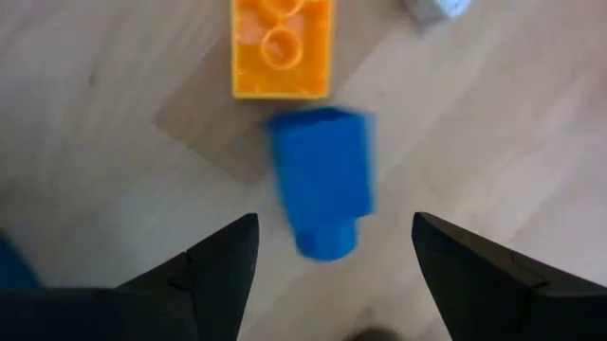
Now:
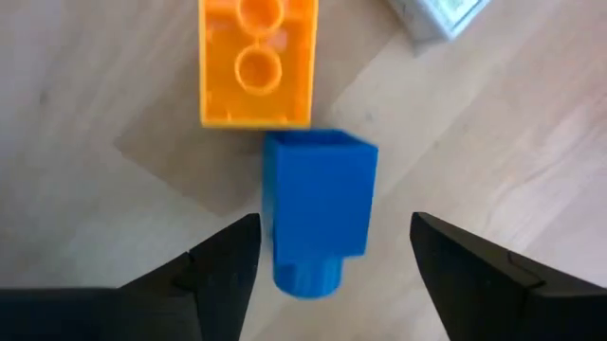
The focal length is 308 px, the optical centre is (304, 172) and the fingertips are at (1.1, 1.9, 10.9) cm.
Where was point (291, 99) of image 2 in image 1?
[311, 75]
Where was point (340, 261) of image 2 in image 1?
[353, 224]
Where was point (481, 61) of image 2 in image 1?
[481, 39]
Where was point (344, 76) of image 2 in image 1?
[355, 58]
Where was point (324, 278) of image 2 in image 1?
[339, 241]
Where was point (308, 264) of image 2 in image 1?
[321, 230]
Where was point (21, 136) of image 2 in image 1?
[72, 114]
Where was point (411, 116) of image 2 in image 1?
[416, 93]
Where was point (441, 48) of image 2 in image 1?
[443, 28]
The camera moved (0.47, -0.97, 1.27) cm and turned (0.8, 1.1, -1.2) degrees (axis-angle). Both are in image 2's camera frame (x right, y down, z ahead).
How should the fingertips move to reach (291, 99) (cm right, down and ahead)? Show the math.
Match in image 1: (311, 75)
Lens distortion: small
Corrected for the turn = (311, 75) rotated by (-0.8, -1.1, 1.2) degrees = (307, 80)
Shift in y = 80 − 99 = -19 px
Pixels from centre = 80 − 172 = -92 px
Depth = (focal length × move down − pixels from centre × move ahead) ÷ shift = (308 × (-0.97) − (-92) × 1.27) ÷ (-19) = (-298.76 − (-116.84)) ÷ (-19) = -181.92 ÷ (-19) = 9.6 cm
Right of the camera = (x − centre x) × depth ÷ focal length = (291 − 304) × 9.6 ÷ 308 = -0.4 cm
Down from the camera = (y − centre y) × depth ÷ focal length = (99 − 172) × 9.6 ÷ 308 = -2.3 cm
From the fingertips = (right, down, depth) − fingertips = (-0.4, -2.3, 9.6) − (1.1, 1.9, 10.9) = (-1.5, -4.2, -1.3) cm
Is that point where the fingertips would close? no
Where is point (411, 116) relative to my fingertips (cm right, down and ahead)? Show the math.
Match in image 1: (416, 93)
Lens distortion: small
Corrected for the turn = (416, 93) rotated by (-0.8, -1.1, 1.2) degrees = (411, 100)
Shift in y = 100 − 116 = -16 px
Pixels from centre = 100 − 172 = -72 px
Depth = (focal length × move down − pixels from centre × move ahead) ÷ shift = (308 × (-0.97) − (-72) × 1.27) ÷ (-16) = (-298.76 − (-91.44)) ÷ (-16) = -207.32 ÷ (-16) = 13.0 cm
Right of the camera = (x − centre x) × depth ÷ focal length = (411 − 304) × 13.0 ÷ 308 = 4.5 cm
Down from the camera = (y − centre y) × depth ÷ focal length = (116 − 172) × 13.0 ÷ 308 = -2.4 cm
From the fingertips = (right, down, depth) − fingertips = (4.5, -2.4, 13.0) − (1.1, 1.9, 10.9) = (3.4, -4.3, 2.1) cm
Is that point where the fingertips would close? no
